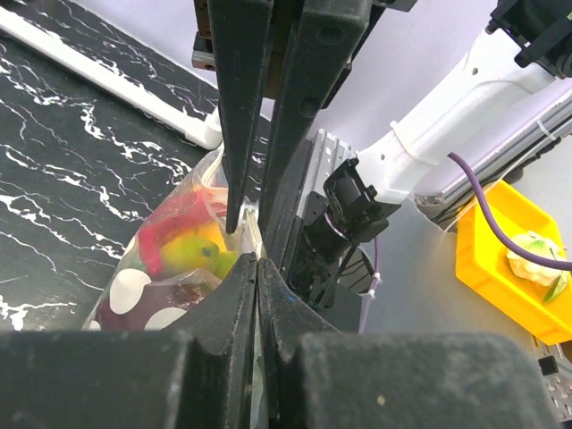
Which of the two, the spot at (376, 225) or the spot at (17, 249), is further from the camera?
The spot at (376, 225).
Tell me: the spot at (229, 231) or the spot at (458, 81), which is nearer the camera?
The spot at (229, 231).
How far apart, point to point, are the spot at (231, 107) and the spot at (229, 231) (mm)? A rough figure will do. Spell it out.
Sixty-eight millimetres.
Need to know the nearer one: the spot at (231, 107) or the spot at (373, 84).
The spot at (231, 107).
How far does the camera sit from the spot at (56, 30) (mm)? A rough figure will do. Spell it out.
Five hundred sixty-two millimetres.
